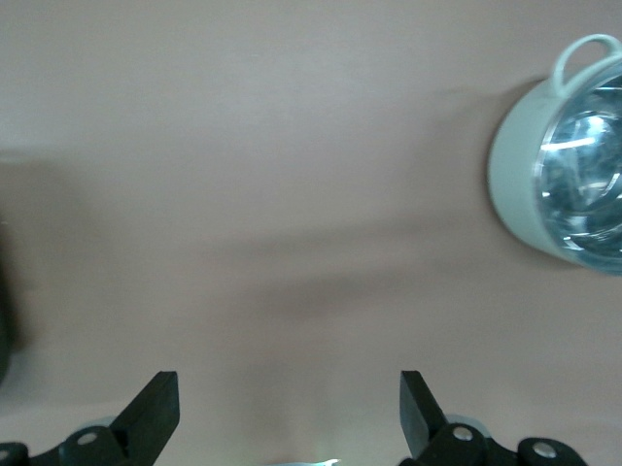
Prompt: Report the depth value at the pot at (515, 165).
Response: About 0.439 meters.

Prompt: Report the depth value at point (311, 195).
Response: About 0.540 meters.

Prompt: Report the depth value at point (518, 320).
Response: About 0.579 meters.

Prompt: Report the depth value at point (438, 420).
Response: About 0.115 meters.

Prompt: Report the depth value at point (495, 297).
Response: About 0.571 meters.

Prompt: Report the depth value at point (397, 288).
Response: About 0.570 meters.

